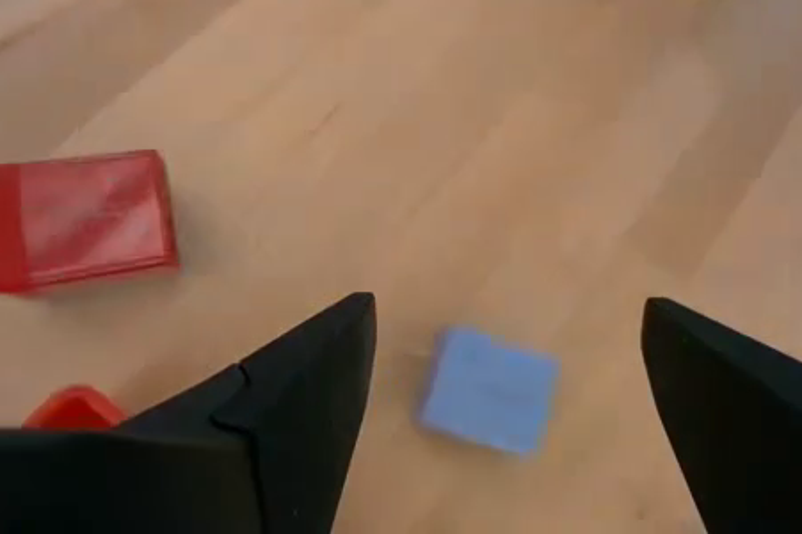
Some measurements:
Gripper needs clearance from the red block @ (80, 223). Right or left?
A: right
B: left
A
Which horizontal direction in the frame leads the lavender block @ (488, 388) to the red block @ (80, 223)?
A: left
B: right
A
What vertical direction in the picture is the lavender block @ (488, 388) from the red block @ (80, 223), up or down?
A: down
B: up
A
